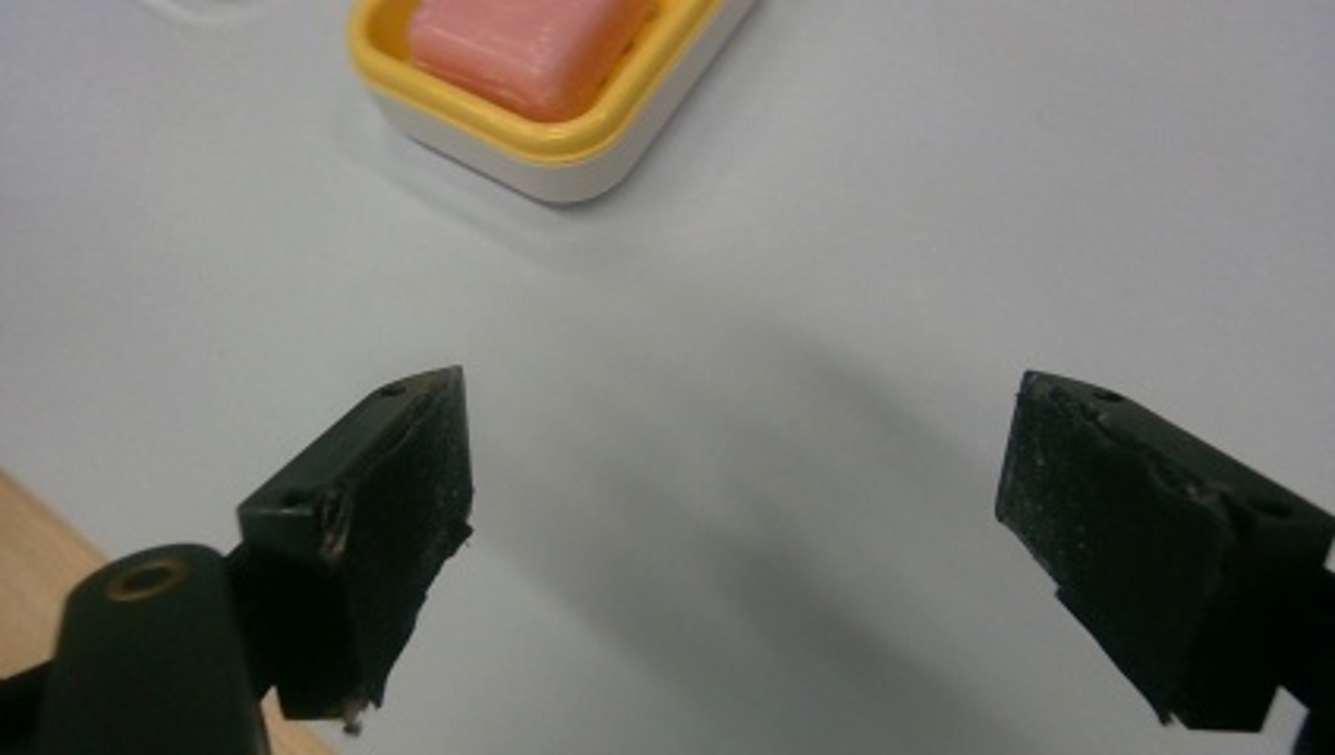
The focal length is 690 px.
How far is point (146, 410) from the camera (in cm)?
19.7
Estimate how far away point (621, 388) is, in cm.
19.6
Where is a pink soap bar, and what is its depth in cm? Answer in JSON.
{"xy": [527, 51], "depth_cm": 18.9}
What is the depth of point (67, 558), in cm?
20.0
